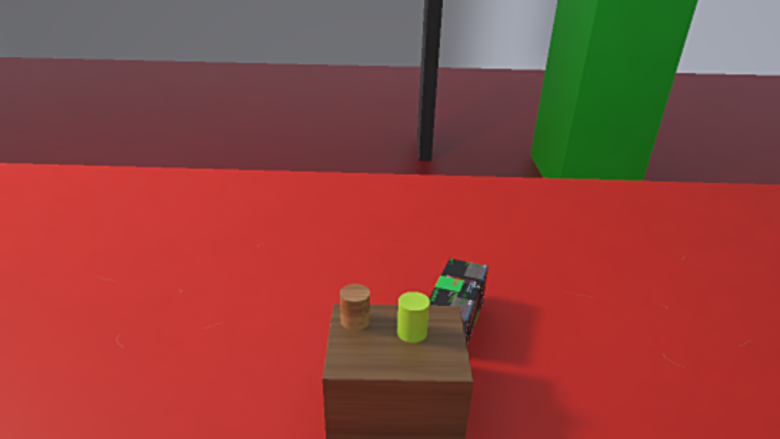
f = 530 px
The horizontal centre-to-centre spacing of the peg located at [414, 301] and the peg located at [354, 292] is 36 mm.
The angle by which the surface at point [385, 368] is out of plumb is 90°.
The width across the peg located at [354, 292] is 18 mm.
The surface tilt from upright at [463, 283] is 90°.
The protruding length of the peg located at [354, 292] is 21 mm.
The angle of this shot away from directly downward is 62°.
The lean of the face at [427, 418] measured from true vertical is 0°.
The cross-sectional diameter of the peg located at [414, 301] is 18 mm.
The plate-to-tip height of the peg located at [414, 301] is 23 mm.
